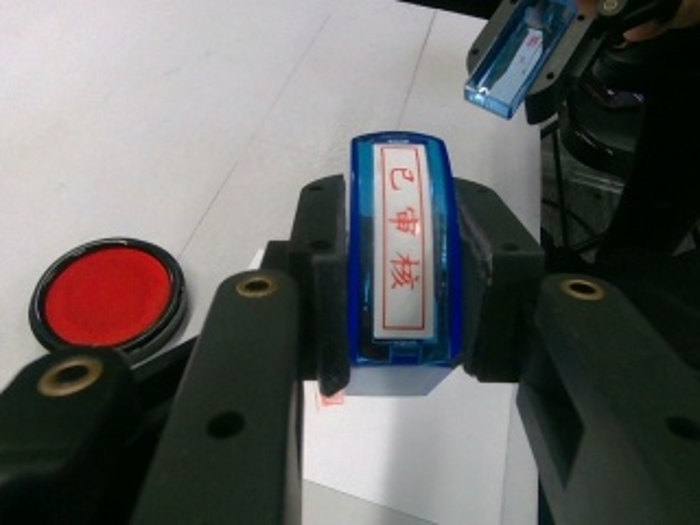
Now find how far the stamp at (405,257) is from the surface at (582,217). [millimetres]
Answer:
approximately 1230 millimetres
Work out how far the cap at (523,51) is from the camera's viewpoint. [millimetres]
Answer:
approximately 186 millimetres
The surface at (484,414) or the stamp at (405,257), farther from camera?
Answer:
the surface at (484,414)
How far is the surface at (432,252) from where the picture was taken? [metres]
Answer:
approximately 0.099 metres
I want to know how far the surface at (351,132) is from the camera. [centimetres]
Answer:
approximately 33.8 centimetres
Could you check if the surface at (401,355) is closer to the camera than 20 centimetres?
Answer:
yes
